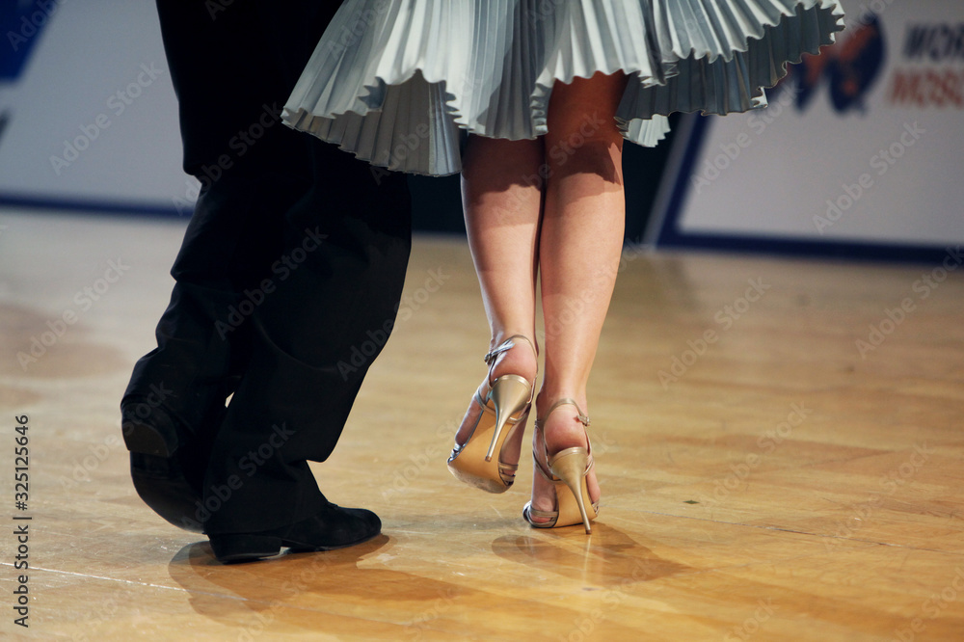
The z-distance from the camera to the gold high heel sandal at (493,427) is 6.3 ft.
